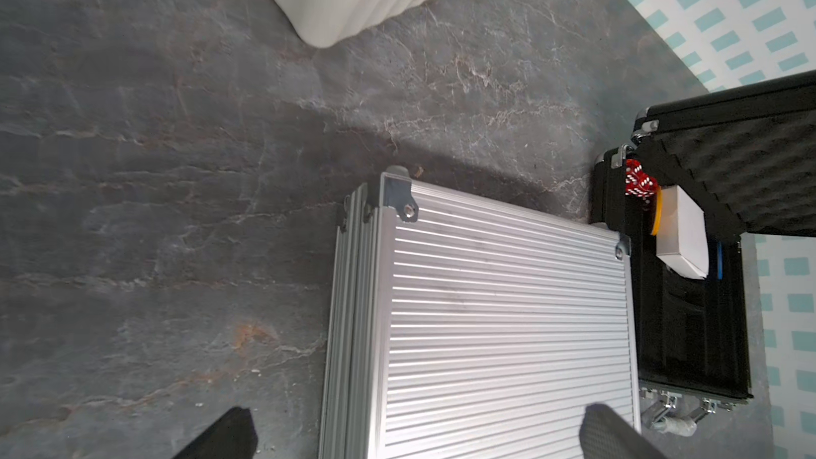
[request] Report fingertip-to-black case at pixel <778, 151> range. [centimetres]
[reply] 38.6 cm
